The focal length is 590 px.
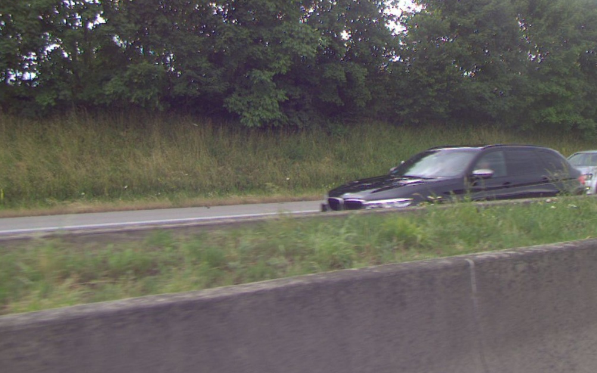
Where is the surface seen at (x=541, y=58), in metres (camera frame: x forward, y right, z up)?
(33.55, 13.65, 7.02)

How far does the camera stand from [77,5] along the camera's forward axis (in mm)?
19581

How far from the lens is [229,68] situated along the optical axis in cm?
2575

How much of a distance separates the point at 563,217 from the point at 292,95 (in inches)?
831

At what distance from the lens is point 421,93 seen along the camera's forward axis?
28.8 meters

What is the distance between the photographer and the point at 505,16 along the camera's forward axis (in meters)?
31.8

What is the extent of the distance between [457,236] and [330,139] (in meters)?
22.4

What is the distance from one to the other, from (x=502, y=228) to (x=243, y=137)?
20023 mm

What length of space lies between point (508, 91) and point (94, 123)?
23.2m

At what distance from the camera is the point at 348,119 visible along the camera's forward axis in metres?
28.8

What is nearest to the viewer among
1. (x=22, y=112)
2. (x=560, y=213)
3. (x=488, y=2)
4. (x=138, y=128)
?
(x=560, y=213)

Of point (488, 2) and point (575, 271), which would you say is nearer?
point (575, 271)

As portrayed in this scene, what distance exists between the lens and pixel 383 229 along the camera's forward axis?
13.2 ft

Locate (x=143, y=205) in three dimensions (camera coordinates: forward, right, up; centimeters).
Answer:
(1491, -397, -47)

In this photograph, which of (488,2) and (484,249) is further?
(488,2)

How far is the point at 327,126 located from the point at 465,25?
33.2 feet

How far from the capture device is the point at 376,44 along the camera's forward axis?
86.3 feet

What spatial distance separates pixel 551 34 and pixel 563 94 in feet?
11.2

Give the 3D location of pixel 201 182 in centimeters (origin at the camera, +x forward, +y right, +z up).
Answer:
(2011, -336, 14)

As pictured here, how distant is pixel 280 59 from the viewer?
23609 millimetres

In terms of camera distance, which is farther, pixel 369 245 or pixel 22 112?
pixel 22 112

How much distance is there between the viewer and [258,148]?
23655 millimetres

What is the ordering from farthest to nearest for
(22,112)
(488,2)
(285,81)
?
(488,2) → (285,81) → (22,112)
